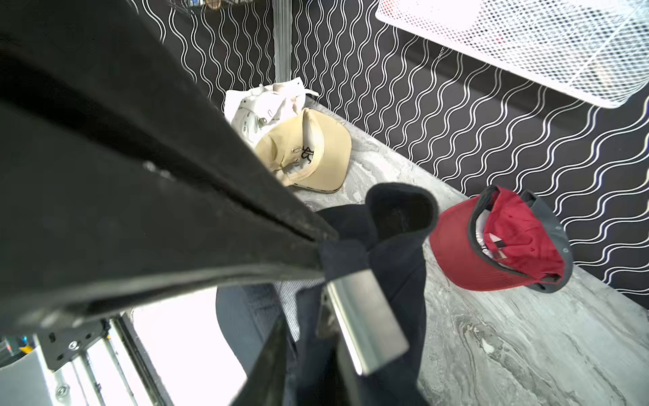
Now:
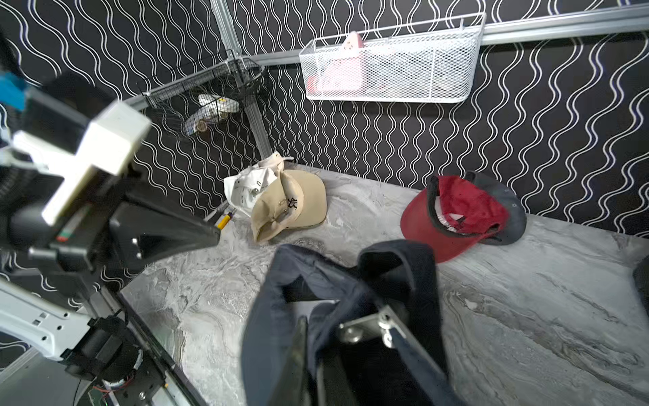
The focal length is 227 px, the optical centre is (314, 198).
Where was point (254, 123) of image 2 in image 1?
[279, 28]
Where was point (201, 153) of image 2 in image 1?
[202, 42]
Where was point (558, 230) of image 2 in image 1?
[594, 290]
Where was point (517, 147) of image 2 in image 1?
[606, 188]
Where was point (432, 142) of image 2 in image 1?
[502, 141]
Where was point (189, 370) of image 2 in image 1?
[143, 327]
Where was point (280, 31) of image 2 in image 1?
out of view
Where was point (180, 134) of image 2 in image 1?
[179, 2]
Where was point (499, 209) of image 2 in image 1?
[550, 250]
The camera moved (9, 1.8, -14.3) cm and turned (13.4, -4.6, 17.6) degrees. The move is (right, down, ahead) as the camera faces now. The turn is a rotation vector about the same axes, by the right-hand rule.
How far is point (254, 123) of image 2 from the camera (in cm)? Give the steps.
Same point in image 1: (279, 28)
Lens distortion: small, but non-square pixels can throw off triangulation
Depth ≈ 101.0 cm
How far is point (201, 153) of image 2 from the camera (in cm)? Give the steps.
Same point in image 1: (202, 42)
Lens distortion: small, but non-square pixels can throw off triangulation
Depth ≈ 84.3 cm
